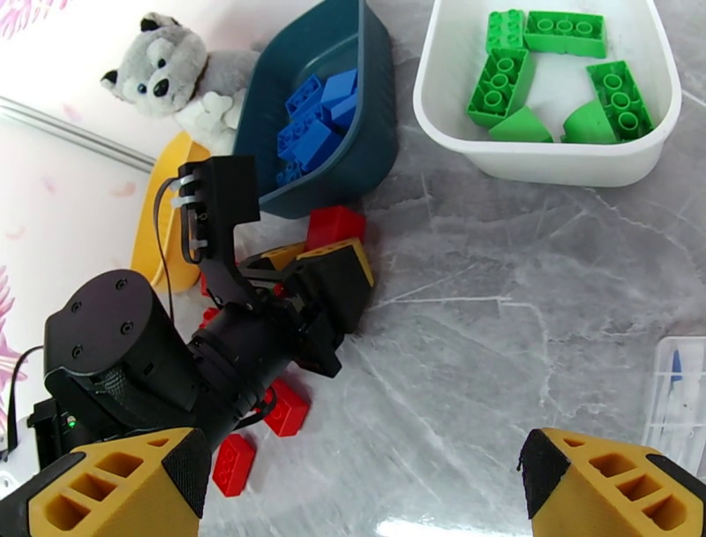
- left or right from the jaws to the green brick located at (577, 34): Right
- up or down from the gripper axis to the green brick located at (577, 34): Up
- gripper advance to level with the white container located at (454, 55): 21.7 cm
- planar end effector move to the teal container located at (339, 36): Left 2.8 cm; up 15.7 cm
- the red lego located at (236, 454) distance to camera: 30.7 cm
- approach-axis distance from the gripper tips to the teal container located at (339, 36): 39.2 cm
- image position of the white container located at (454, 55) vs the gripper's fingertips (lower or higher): Higher
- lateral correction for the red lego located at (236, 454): Left
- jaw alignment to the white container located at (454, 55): Right 6.5 cm; up 11.8 cm
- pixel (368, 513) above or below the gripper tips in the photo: Below
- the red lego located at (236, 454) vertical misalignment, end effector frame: Down 21.0 cm
